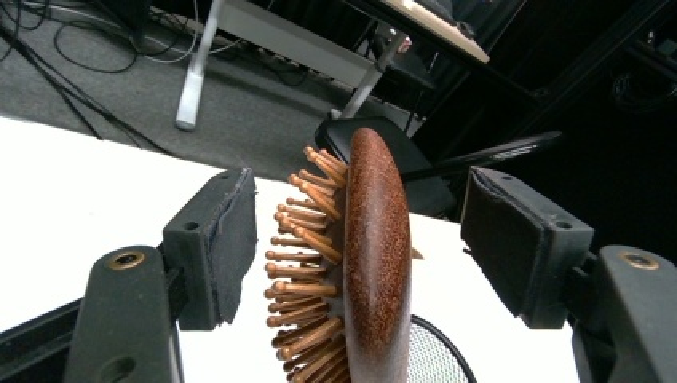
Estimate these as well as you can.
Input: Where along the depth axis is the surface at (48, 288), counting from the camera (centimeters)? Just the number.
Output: 21.2
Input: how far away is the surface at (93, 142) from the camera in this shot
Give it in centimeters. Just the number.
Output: 31.9
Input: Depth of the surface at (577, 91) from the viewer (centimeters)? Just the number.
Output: 109.9
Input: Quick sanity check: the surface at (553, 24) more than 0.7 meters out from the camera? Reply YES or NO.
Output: YES
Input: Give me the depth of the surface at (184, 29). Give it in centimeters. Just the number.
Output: 170.4
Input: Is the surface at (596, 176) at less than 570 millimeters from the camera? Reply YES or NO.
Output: NO
